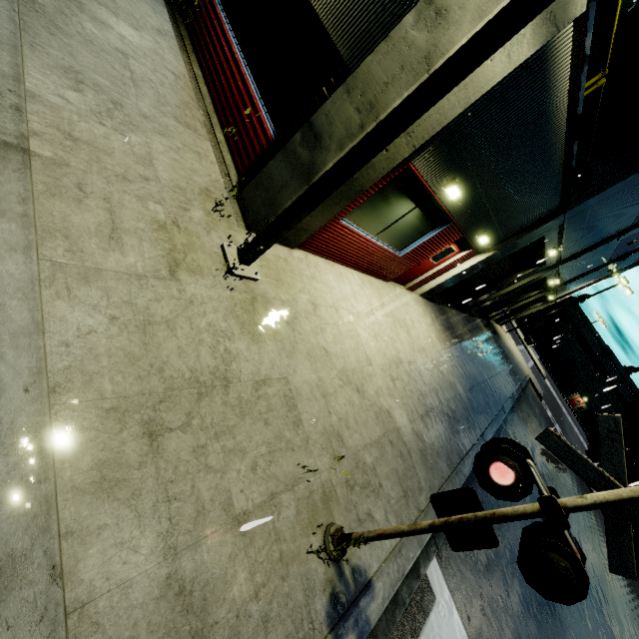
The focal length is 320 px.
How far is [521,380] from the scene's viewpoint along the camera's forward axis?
23.3 m

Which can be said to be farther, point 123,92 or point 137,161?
point 123,92

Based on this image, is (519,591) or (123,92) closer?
(123,92)

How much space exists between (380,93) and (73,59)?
155 inches

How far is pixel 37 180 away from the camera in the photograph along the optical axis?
116 inches

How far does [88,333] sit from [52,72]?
11.0ft

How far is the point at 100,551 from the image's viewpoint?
2.08 m

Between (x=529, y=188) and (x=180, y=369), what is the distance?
8676 millimetres

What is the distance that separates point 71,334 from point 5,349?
41cm

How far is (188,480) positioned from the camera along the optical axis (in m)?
2.70

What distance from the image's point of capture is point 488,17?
3.42 metres

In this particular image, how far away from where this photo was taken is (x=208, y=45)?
693 centimetres

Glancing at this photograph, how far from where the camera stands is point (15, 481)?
1.93 meters

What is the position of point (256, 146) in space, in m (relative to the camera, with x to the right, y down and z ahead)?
(-1.15, -3.14, 5.80)

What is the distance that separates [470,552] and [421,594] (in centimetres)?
231

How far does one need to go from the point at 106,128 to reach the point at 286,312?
322 centimetres

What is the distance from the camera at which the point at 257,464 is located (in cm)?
327

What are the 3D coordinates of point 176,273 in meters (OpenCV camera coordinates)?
(-1.64, -0.53, 3.66)

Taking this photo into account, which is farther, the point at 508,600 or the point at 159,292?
the point at 508,600

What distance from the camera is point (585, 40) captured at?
4.02m

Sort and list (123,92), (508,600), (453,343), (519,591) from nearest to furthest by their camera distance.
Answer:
(123,92) → (508,600) → (519,591) → (453,343)

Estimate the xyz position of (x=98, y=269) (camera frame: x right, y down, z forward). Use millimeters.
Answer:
(-2064, -471, 2982)

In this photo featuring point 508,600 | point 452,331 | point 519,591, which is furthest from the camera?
point 452,331
